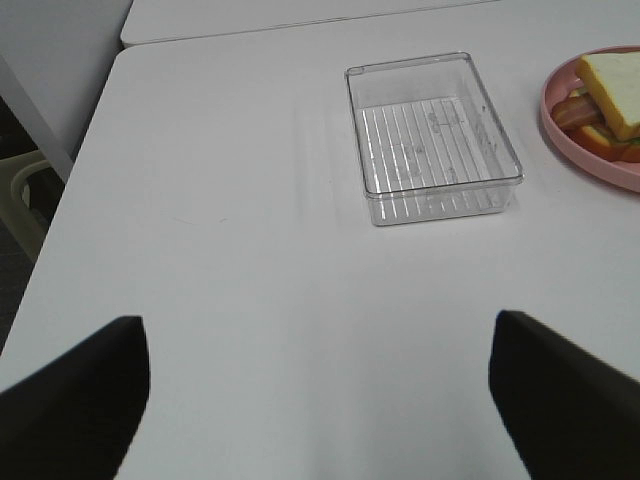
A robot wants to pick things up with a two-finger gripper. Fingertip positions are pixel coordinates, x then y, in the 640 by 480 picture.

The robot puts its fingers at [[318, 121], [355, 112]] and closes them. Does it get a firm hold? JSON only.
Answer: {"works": false, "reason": "off_balance"}

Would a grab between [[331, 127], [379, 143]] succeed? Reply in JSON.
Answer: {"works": true}

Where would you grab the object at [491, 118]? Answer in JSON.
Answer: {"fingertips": [[456, 119], [506, 121]]}

